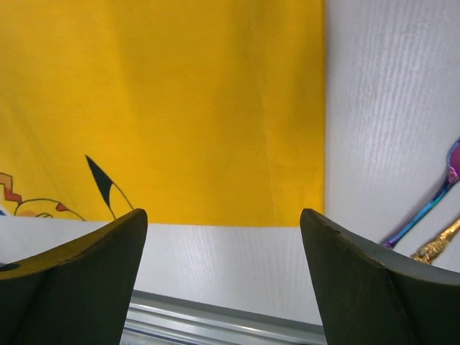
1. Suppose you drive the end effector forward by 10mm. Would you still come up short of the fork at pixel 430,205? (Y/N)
Y.
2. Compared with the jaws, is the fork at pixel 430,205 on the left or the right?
right
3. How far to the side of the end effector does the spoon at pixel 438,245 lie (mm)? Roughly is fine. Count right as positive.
+168
